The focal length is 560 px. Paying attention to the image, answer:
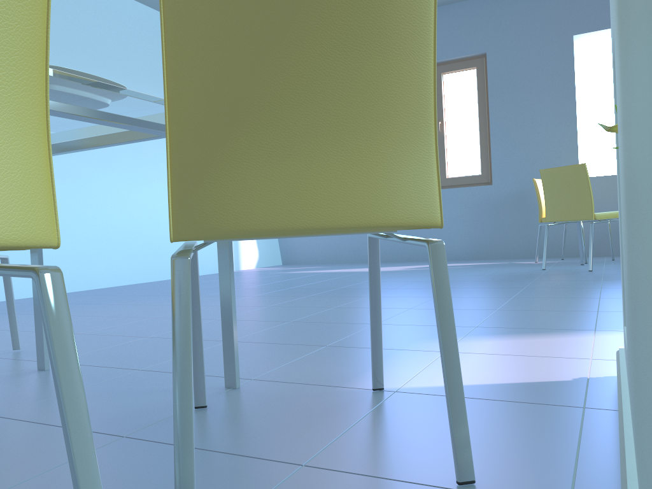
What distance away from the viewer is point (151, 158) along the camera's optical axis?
16.0ft

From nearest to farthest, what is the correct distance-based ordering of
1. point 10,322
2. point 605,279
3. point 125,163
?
point 10,322 → point 605,279 → point 125,163

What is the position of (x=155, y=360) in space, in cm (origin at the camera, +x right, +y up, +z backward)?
(-48, -33, -158)

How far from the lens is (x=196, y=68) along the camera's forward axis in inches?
27.0

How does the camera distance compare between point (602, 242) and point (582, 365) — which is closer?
point (582, 365)

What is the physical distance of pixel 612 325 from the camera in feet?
5.78

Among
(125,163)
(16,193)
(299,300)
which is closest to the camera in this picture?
(16,193)

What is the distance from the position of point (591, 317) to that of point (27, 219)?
6.13 ft

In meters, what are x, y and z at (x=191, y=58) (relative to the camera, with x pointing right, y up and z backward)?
(-0.16, 0.23, -0.68)

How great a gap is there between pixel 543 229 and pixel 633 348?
4963mm

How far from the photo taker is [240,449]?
883mm

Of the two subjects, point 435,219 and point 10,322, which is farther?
point 10,322

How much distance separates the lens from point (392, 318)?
83.3 inches

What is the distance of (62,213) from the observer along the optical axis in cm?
408

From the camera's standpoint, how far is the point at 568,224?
16.7 ft

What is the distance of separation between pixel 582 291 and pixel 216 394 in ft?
6.58

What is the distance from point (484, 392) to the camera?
1119 millimetres

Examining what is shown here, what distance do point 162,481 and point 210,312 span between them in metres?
1.80

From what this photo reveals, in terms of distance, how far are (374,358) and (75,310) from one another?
227 cm

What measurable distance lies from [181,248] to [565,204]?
11.4 ft

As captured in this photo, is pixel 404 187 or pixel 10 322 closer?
pixel 404 187

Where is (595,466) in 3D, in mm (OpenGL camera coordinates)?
(362, -298, -759)

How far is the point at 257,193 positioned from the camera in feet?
2.31
